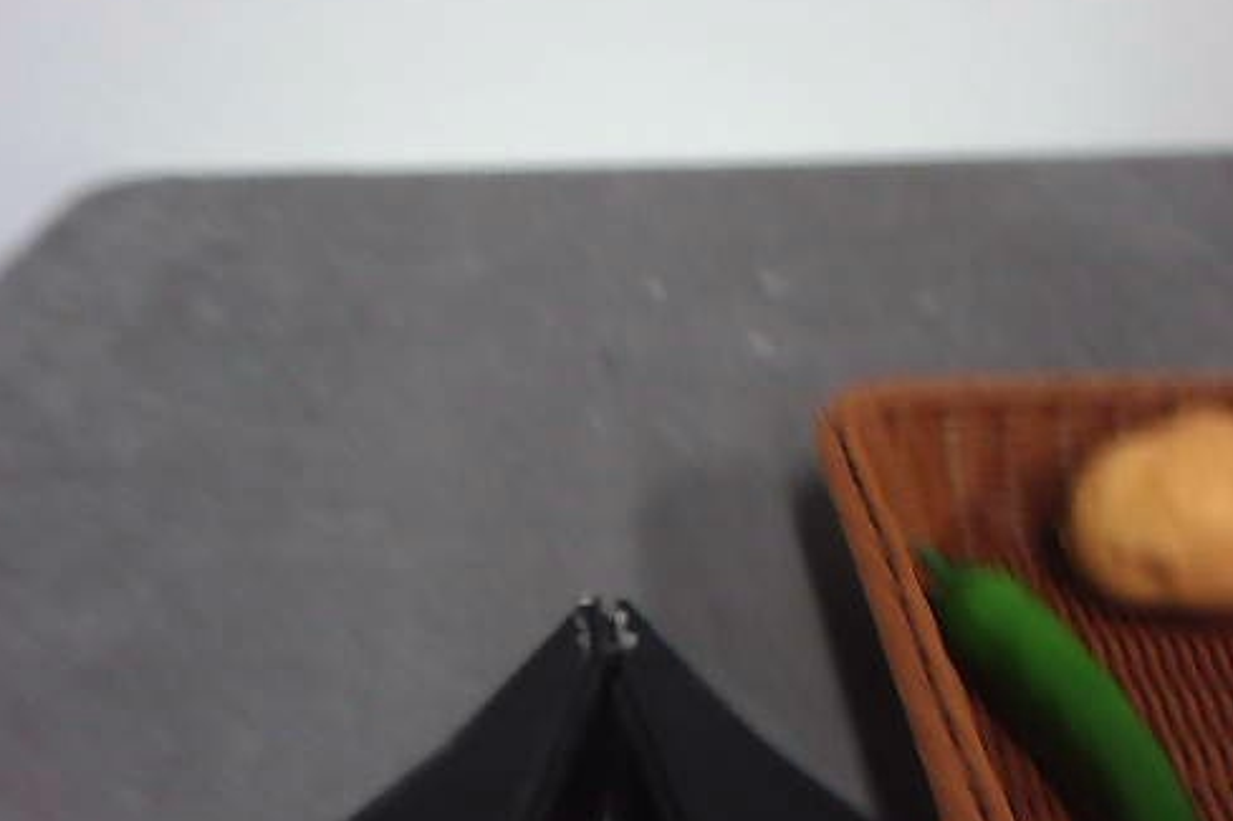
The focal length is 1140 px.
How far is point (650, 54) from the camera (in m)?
0.76
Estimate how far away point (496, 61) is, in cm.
75.6
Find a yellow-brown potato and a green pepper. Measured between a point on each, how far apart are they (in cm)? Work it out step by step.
Yellow-brown potato: at (1211, 509), depth ~ 34.3 cm
Green pepper: at (1032, 670), depth ~ 32.0 cm
Offset across the image ~ 7.5 cm
Depth offset = 34.3 - 32.0 = 2.3 cm
Straight-line distance = sqrt(offset across the image**2 + depth offset**2) = sqrt(7.5**2 + 2.3**2) = 7.8 cm
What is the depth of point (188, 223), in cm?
70.5
